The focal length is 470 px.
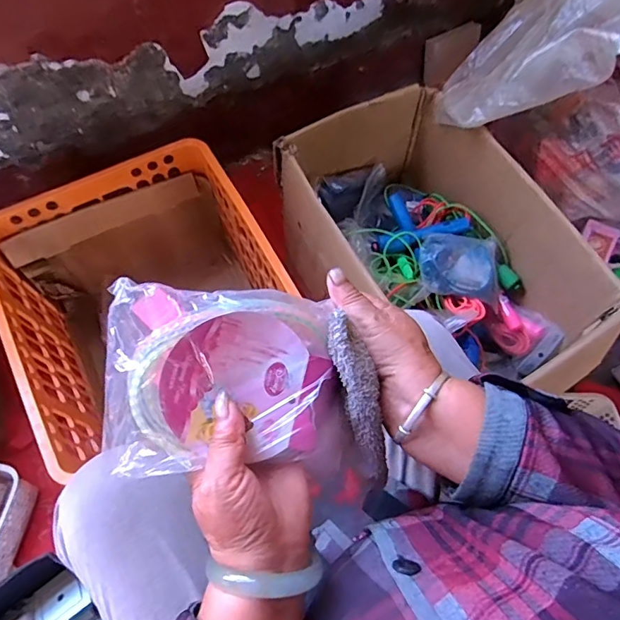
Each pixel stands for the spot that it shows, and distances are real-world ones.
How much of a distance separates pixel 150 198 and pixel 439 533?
76.7 cm

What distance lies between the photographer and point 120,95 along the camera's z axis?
3.122 ft

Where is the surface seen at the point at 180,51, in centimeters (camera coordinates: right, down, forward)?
(-24.1, -48.2, 95.5)

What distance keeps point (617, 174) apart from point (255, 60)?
0.746 metres

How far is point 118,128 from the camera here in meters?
0.993

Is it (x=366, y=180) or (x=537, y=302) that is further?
(x=366, y=180)

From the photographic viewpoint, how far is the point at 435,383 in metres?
0.316

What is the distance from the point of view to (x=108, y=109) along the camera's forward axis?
0.954 metres

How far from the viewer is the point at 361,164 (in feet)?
3.251

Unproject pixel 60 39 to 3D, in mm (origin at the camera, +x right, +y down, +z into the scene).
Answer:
(-407, -436, 837)

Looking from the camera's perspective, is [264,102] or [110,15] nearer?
[110,15]

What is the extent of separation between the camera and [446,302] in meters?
0.820

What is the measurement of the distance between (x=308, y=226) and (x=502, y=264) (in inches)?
14.18

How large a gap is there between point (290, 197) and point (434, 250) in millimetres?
268

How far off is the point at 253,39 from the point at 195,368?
92.9cm

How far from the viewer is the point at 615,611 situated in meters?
0.172

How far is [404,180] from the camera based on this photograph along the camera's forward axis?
3.405 feet

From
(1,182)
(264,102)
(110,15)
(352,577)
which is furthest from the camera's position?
(264,102)

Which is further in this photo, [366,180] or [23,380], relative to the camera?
[366,180]

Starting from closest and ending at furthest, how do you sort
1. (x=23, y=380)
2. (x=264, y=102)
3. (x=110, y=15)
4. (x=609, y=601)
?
(x=609, y=601)
(x=23, y=380)
(x=110, y=15)
(x=264, y=102)

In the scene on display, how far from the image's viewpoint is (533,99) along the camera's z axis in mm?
773

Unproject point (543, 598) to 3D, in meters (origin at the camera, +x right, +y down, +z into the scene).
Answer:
(0.110, 0.136, 0.202)

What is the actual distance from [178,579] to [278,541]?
0.155 m
